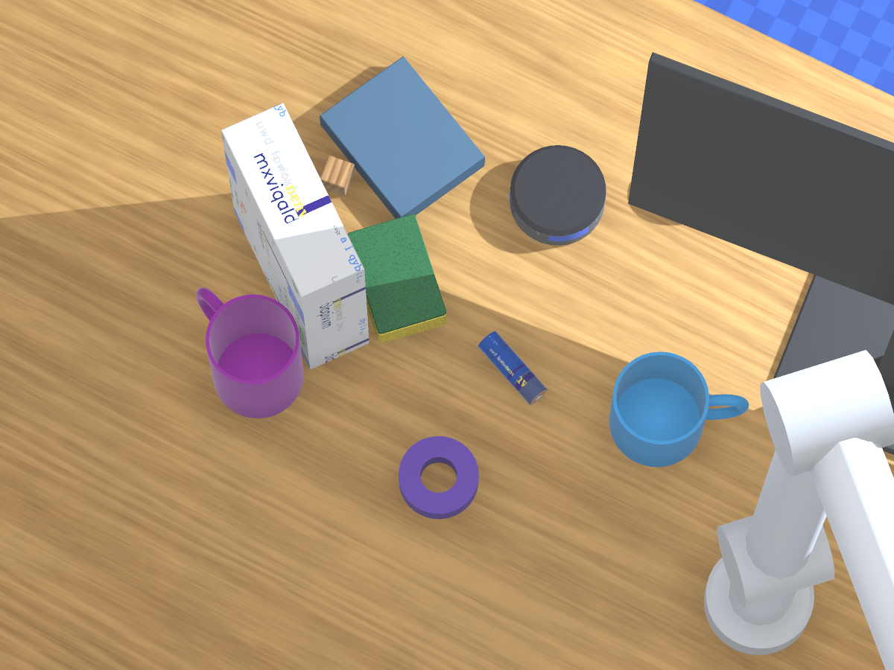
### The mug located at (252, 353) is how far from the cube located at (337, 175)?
About 0.18 m, straight-line.

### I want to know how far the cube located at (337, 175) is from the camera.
The camera is 3.35 m from the cube located at (337, 175).

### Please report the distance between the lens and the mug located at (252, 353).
It's about 3.32 m away.

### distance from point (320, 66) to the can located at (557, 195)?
~0.25 m

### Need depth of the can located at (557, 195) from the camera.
Roughly 3.33 m from the viewpoint.

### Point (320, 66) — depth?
Point (320, 66) sits about 3.40 m away.

